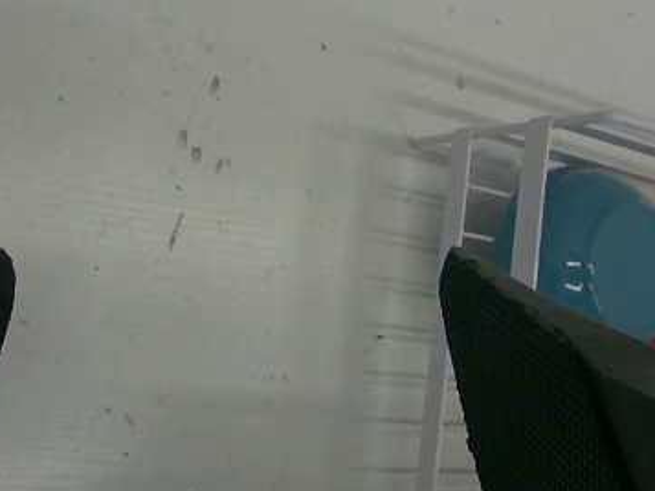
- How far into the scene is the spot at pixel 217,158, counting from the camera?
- 36.5 cm
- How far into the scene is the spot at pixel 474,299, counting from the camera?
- 13.4 cm
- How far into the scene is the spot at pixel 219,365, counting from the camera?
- 36.8 cm
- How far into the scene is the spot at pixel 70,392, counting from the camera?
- 33.0 cm
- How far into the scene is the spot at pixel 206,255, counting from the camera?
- 36.3 cm
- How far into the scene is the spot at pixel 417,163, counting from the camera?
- 43.0 cm
